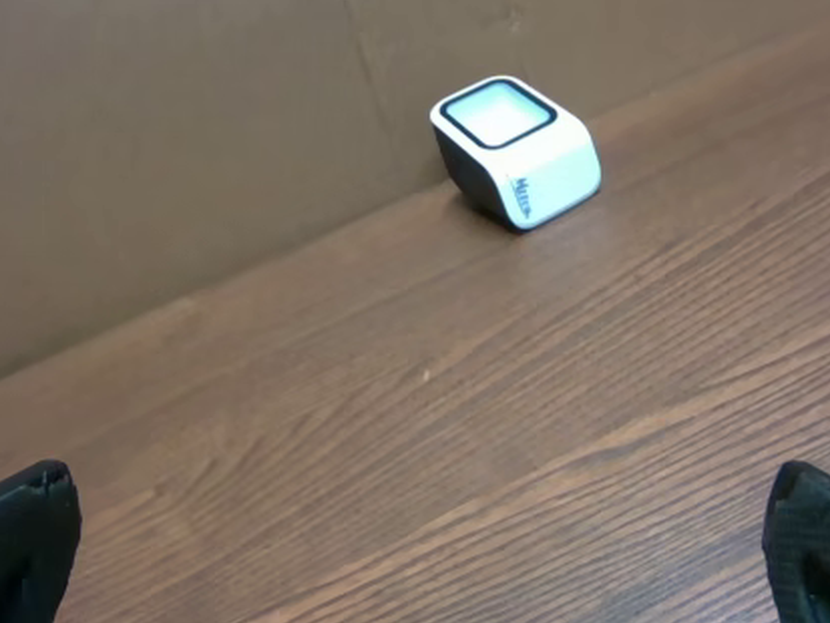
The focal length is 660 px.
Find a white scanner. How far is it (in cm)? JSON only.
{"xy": [515, 153], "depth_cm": 49.3}
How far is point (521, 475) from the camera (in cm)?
31.1
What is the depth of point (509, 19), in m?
0.613
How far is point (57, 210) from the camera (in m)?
0.574
